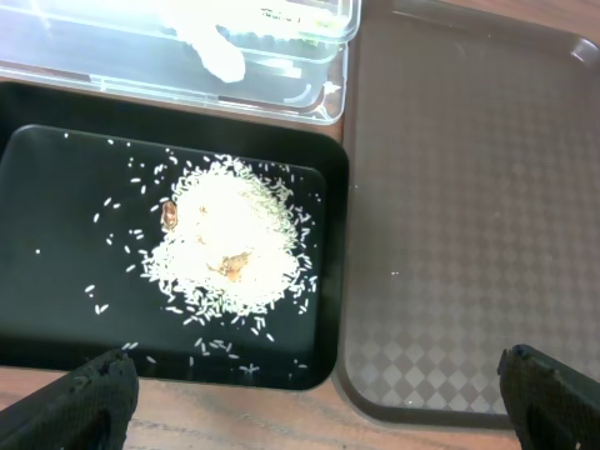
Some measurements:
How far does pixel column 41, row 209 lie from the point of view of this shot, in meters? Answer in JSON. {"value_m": 0.303}
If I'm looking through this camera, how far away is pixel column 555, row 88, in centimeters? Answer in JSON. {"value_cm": 42.3}
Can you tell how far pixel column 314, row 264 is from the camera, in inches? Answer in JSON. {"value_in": 12.6}
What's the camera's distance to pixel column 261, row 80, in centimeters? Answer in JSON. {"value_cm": 33.8}
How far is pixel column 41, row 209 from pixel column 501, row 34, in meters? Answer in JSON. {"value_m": 0.476}
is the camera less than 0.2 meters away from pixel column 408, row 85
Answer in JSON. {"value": false}
